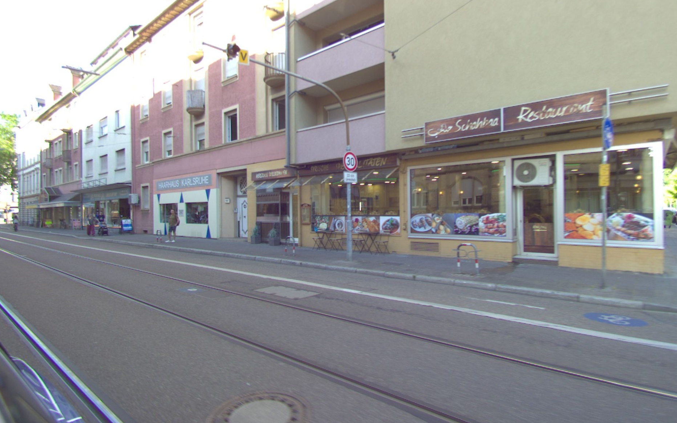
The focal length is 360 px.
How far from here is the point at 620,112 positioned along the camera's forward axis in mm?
7713

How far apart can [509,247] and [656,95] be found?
4.44m

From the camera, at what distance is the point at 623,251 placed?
842 centimetres

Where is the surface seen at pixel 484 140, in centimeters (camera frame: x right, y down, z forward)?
(403, -192, 1008)

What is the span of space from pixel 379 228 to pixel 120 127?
26.2m

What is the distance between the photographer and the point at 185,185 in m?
21.5

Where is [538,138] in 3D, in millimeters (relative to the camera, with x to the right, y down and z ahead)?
(5028, -1786, 9205)

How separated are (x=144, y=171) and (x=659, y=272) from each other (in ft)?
91.0

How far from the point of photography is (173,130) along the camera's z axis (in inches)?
887

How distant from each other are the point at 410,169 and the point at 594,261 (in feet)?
17.9

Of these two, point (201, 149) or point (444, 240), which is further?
point (201, 149)

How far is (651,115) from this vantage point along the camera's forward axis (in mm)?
7831

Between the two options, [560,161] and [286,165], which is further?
[286,165]

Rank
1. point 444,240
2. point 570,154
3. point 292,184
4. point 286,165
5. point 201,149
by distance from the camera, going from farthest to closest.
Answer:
point 201,149 → point 292,184 → point 286,165 → point 444,240 → point 570,154

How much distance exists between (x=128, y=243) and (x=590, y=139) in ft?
69.5

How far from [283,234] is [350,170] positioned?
4794 mm

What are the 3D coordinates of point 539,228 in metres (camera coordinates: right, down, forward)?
(5.47, 0.45, 9.95)

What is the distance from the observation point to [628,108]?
25.2 ft

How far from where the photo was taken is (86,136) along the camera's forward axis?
3451 centimetres

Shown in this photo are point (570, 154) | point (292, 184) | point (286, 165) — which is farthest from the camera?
point (292, 184)

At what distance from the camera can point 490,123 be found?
9.27 meters

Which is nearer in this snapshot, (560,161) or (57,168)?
(560,161)

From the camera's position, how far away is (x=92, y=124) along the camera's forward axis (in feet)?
109
